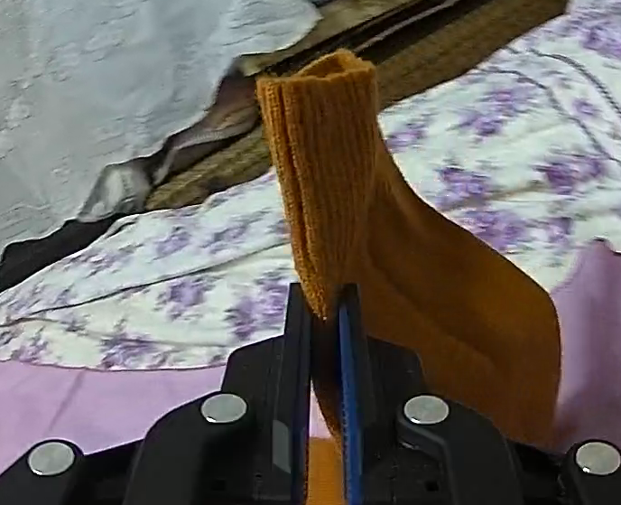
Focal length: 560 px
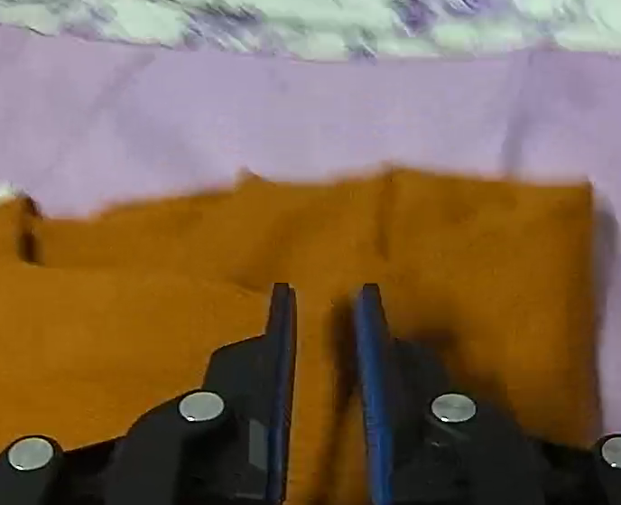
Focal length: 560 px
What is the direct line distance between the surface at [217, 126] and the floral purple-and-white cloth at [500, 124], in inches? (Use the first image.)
about 14.9 inches
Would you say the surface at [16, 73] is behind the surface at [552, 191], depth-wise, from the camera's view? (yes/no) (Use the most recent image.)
yes
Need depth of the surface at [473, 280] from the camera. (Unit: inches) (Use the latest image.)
about 5.5 inches
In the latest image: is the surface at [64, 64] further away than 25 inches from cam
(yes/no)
no
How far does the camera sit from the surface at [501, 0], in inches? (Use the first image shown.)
about 22.1 inches
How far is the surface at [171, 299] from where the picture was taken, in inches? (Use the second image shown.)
about 7.1 inches
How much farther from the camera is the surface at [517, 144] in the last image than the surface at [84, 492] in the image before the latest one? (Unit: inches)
4.3 inches
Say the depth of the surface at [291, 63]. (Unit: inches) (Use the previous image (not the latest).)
about 24.0 inches
